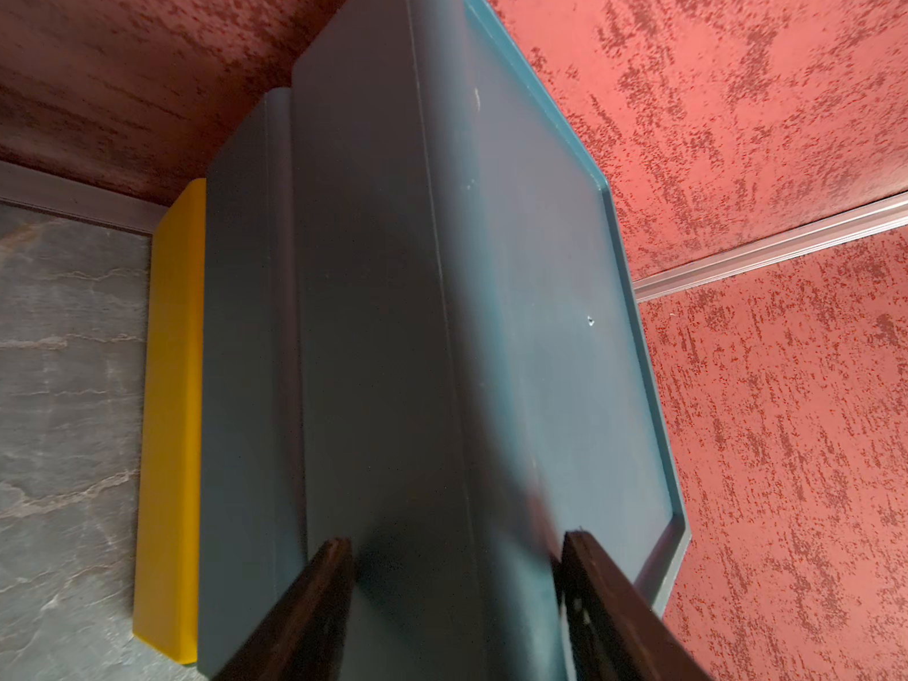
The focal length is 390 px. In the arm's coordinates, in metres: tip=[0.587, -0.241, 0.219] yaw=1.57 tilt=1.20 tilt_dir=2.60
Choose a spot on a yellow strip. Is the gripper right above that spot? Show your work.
Yellow strip: pixel (165, 586)
Spot straight below the gripper: (458, 552)
Offset right in the picture ≈ -0.010 m
Offset up in the picture ≈ -0.014 m
Picture right, in the arm's axes = (cos(yaw), sin(yaw)) = (cos(1.57), sin(1.57)) = (0.001, 1.000)
Picture up, in the arm's axes = (-sin(yaw), cos(yaw)) = (-1.000, 0.001)
Move = offset right × picture right + offset up × picture up = -0.010 × (0.001, 1.000) + (-0.014) × (-1.000, 0.001) = (0.014, -0.010) m
Goal = tip + move = (0.587, -0.241) + (0.014, -0.010) = (0.601, -0.251) m
Length of the move = √(0.014² + (-0.010)²) = 0.017 m
Lined up (within 0.02 m)? 0.017 < 0.02, so yes
